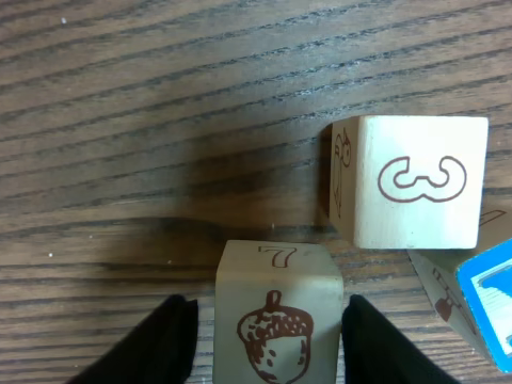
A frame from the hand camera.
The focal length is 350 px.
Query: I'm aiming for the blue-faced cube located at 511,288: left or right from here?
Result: right
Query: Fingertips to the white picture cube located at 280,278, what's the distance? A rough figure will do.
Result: about 2cm
